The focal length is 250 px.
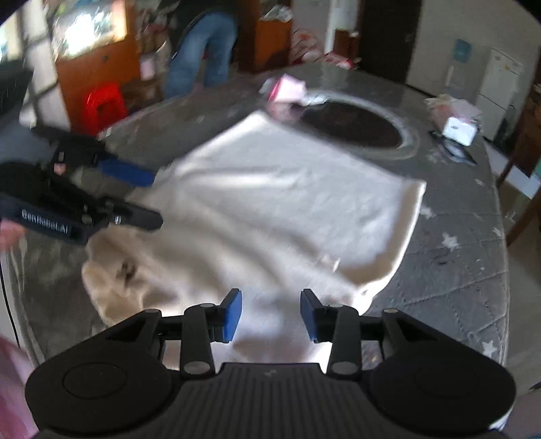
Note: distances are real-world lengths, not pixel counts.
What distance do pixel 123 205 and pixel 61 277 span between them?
0.127 meters

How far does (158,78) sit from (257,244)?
2175 millimetres

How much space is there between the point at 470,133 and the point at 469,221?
334 mm

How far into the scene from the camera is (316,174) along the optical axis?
0.297m

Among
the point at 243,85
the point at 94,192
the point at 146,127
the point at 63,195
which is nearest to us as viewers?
the point at 63,195

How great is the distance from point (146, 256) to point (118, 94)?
184.3 centimetres

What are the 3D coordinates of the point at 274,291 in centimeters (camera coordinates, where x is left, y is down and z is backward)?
(-0.3, 4.5, -19.2)

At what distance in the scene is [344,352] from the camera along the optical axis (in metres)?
0.063

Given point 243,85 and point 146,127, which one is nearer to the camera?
point 146,127

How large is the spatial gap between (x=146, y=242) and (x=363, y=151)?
32.9cm

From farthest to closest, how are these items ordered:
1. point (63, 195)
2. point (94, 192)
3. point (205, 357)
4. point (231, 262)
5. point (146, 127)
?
point (146, 127)
point (94, 192)
point (231, 262)
point (63, 195)
point (205, 357)

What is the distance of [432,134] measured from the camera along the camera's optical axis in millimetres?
447

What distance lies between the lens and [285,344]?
0.531 ft

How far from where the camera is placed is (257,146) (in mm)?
331

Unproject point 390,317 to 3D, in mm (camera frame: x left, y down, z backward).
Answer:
(-42, 30, -78)

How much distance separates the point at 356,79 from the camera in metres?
0.709

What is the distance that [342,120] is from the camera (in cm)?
44.3

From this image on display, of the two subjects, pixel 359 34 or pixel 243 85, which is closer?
pixel 243 85

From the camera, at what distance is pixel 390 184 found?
0.293 meters

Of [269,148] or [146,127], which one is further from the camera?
[146,127]

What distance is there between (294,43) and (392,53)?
1645 mm

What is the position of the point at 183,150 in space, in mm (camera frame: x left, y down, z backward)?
(124, -119, -332)

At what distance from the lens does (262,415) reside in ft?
0.135
